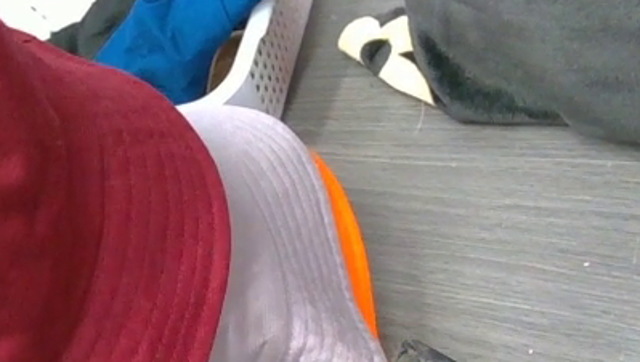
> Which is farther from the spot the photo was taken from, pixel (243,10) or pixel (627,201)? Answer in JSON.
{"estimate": "pixel (243,10)"}
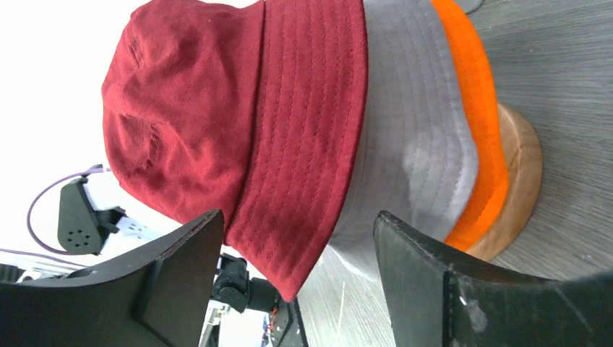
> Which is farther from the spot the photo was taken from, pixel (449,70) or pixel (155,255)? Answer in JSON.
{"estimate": "pixel (449,70)"}
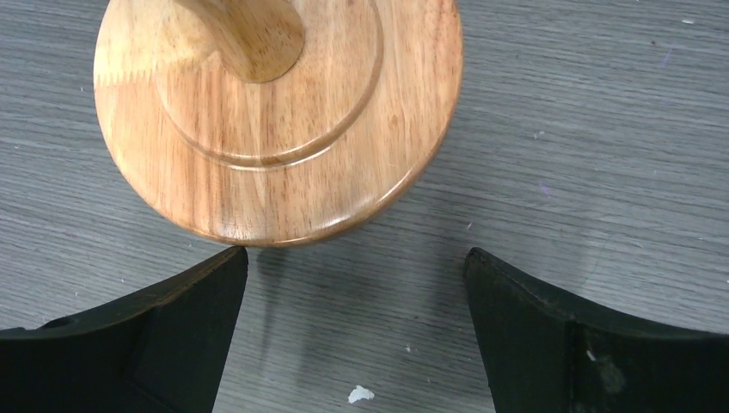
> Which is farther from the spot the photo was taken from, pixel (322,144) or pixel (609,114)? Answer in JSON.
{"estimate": "pixel (609,114)"}
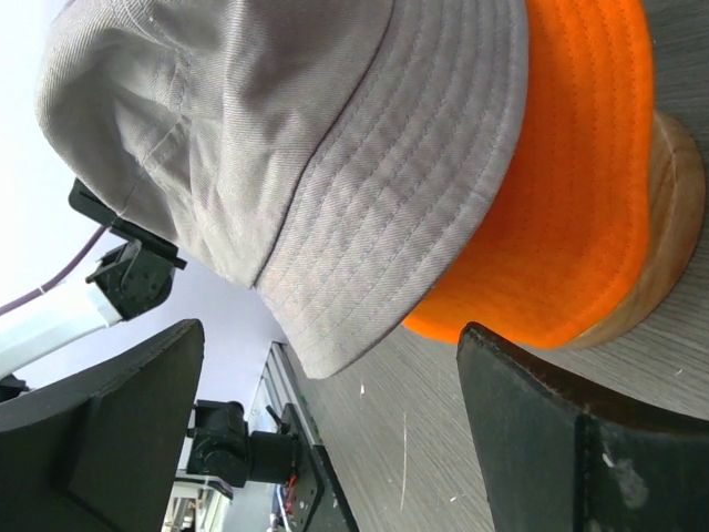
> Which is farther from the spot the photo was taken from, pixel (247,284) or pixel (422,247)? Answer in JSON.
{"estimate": "pixel (247,284)"}
